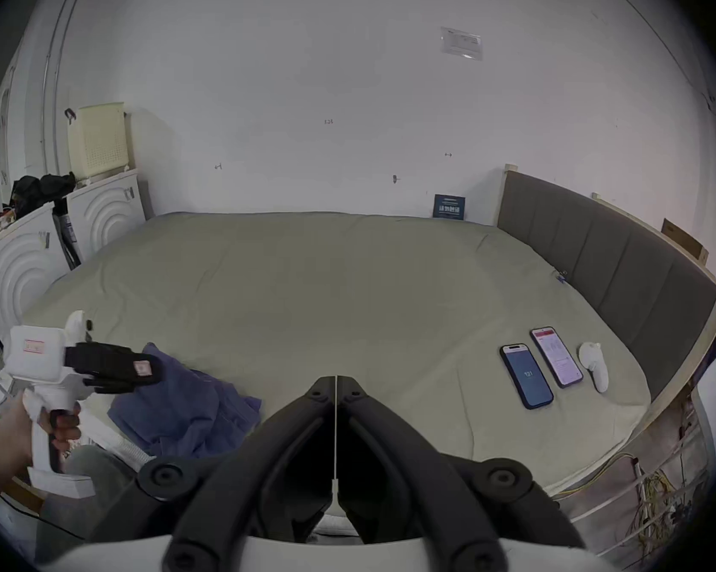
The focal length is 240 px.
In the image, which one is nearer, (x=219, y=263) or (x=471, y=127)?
(x=219, y=263)

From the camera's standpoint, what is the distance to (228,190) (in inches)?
46.24

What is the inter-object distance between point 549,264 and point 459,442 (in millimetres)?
740

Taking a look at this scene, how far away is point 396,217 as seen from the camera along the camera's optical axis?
1158mm

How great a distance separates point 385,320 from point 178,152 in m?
1.513

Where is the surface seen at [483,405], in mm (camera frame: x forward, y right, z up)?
(341, 211, -200)

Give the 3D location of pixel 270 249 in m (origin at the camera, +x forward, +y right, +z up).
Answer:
(0.765, -0.289, 0.120)

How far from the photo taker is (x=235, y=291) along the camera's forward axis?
0.557 meters

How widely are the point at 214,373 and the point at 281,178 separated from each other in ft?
3.553

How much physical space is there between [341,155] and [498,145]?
851mm

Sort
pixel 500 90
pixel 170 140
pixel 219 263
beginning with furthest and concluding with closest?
pixel 170 140 → pixel 500 90 → pixel 219 263

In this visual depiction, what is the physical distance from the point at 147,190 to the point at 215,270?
1.278 metres

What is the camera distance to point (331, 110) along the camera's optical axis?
38.04 inches

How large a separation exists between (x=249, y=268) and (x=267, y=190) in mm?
725

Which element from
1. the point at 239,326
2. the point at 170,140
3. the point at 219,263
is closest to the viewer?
the point at 239,326

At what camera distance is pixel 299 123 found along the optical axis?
39.25 inches

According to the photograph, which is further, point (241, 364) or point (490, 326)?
point (490, 326)

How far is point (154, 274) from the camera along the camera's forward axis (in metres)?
0.592

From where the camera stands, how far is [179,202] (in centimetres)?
120.5

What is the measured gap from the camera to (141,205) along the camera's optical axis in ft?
3.540

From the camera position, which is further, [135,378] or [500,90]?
[500,90]

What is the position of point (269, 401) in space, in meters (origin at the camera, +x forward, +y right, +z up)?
(0.333, -0.133, -0.180)

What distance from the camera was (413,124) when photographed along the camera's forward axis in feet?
3.279
